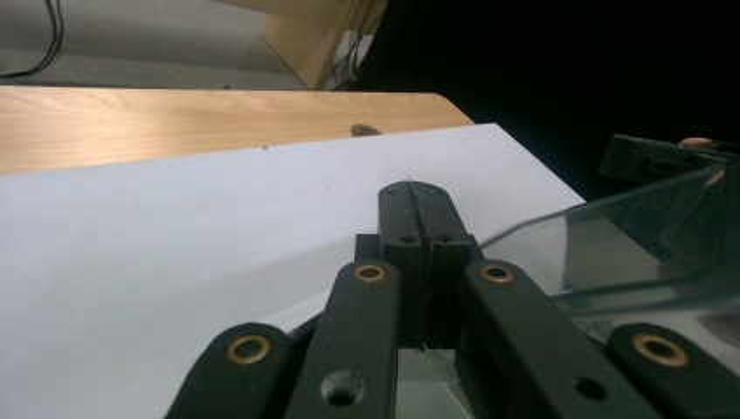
the surface at (x=447, y=329) range from camera ... 8.5 centimetres.
viewer distance to the surface at (x=491, y=177) ... 42.1 centimetres.
the surface at (x=61, y=353) camera depth ... 14.0 centimetres.
which nearer the surface at (x=192, y=288) or the surface at (x=177, y=49) ... The surface at (x=192, y=288).
viewer distance to the surface at (x=299, y=107) ... 38.5 centimetres.
